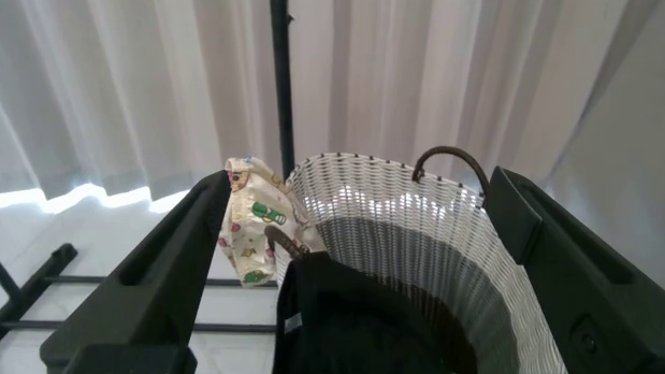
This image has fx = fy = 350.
- pixel (411, 149) camera distance (centimetres): 126.7
- nearer of pixel (25, 137) and pixel (147, 10): pixel (147, 10)
- pixel (636, 170) observed depth (centimetres): 92.9
- straight-line distance pixel (481, 250) to pixel (25, 137) (centimetres): 145.9
- dist pixel (257, 353) to pixel (147, 10) (centimetres): 99.9
- depth of pixel (257, 353) (centimetres): 79.9
